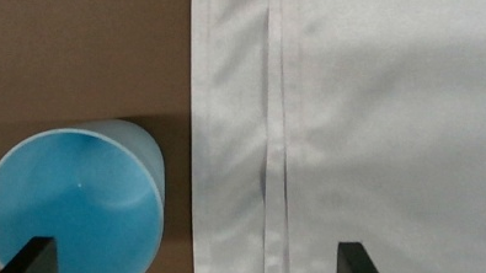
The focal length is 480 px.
(1) keeping the gripper still, which horizontal direction in the frame should the light-blue cup go to line up with it?
Solution: Right.
(2) Would the fingertips stop short of the light-blue cup with the gripper advancing 6 cm?
Solution: Yes.
